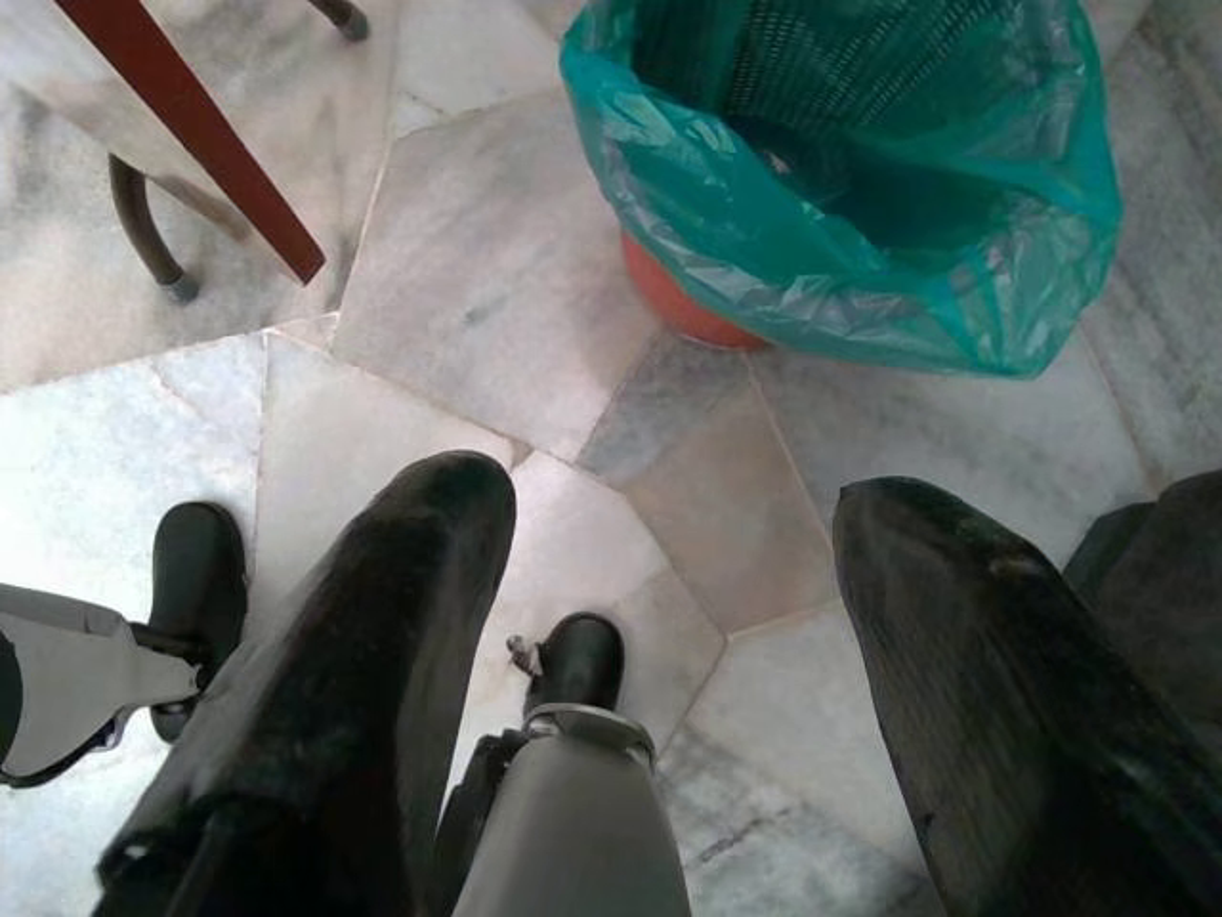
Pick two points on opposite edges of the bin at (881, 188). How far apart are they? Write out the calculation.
Physical span ≈ 26.1 cm
Edge pixels: (600, 188), (1117, 188)
Span in the image = 1117 − 600 = 517 px
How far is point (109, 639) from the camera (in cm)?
44.4
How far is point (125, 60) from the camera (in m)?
0.227
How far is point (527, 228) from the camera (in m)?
0.670
